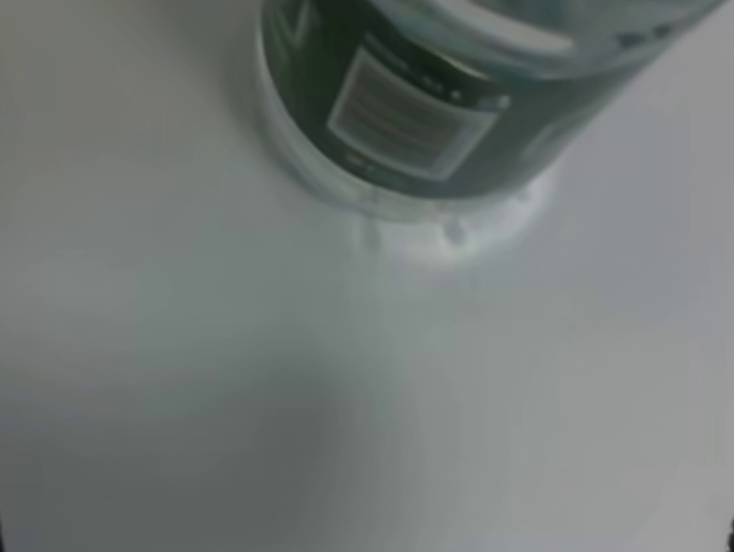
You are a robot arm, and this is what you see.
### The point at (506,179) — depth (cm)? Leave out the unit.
18.4

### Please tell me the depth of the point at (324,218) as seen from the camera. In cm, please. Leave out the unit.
21.3

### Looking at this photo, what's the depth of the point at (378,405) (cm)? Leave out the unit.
20.7

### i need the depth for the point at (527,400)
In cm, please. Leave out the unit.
21.2

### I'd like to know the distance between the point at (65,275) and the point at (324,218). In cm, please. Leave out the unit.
4.9

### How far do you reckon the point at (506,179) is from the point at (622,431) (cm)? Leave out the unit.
6.0

